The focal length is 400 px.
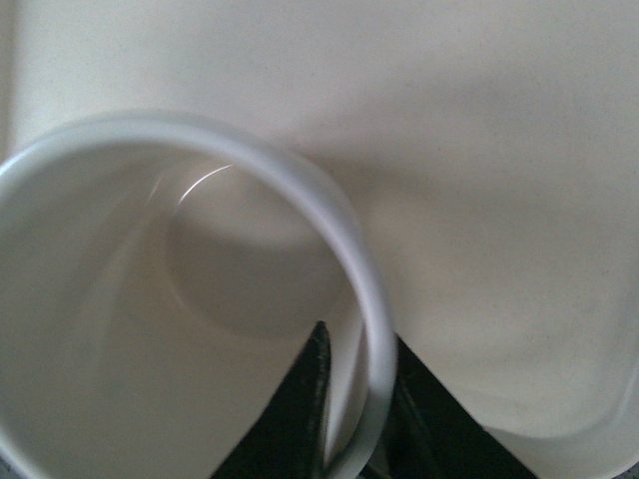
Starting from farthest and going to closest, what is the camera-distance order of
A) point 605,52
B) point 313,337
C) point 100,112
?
point 100,112
point 605,52
point 313,337

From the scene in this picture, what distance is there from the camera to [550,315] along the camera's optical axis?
5.80 inches

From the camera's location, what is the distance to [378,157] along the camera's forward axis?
0.492ft

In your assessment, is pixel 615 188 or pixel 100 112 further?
pixel 100 112

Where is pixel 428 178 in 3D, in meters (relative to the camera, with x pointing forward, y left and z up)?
(0.148, -0.041, 0.025)

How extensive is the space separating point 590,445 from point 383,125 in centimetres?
14.3

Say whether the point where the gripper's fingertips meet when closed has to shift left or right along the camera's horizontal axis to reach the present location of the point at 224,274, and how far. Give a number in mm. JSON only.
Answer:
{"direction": "left", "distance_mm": 46}

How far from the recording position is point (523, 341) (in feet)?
0.490

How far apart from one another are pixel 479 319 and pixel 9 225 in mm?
148

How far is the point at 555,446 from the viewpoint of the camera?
0.150 m

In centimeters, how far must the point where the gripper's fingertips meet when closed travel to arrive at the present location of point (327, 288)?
5.5

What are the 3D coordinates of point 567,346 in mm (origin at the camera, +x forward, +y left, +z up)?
(147, -93, -38)

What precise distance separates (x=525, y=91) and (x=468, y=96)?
2.0 cm

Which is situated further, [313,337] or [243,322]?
[243,322]

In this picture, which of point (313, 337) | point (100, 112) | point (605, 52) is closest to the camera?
point (313, 337)

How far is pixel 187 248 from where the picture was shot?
158 mm

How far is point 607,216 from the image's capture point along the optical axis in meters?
0.141

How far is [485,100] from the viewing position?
0.143m

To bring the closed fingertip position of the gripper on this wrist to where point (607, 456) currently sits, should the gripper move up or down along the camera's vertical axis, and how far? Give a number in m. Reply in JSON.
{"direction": "down", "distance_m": 0.056}

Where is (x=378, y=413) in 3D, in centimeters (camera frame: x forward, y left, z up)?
(7.8, -1.2, -3.4)

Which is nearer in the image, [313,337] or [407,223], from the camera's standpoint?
[313,337]

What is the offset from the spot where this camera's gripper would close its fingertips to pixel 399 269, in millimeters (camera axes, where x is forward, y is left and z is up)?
(53, -23, 13)

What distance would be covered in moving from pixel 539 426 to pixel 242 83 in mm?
175

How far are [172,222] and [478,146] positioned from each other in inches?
4.72

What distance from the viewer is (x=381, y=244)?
153 millimetres

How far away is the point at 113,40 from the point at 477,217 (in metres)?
0.161

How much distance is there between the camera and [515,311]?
149 millimetres
